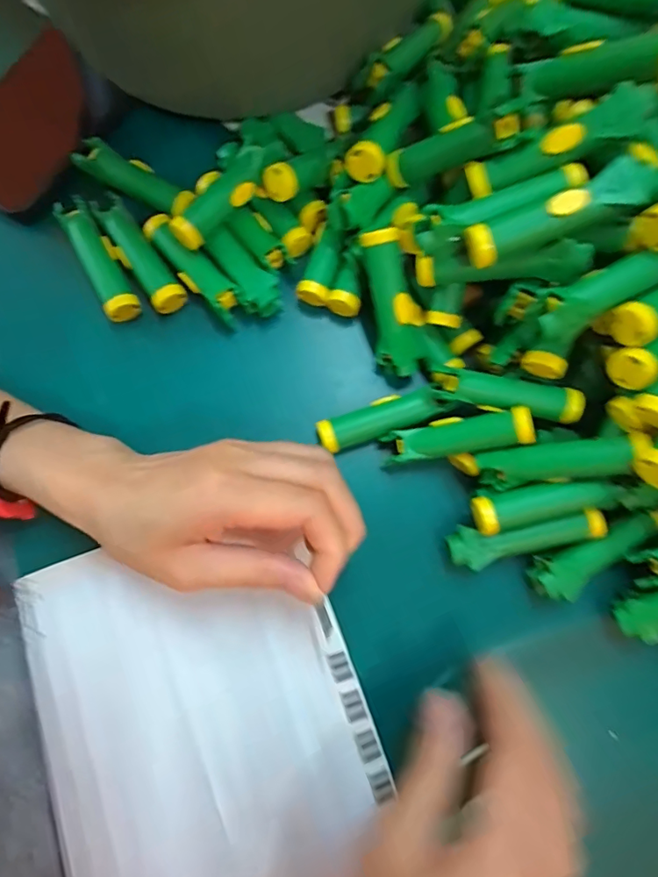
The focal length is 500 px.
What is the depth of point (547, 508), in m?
0.255
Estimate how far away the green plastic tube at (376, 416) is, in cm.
28.9
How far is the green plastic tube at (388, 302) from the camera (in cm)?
28.4
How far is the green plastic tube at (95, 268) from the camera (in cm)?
30.6
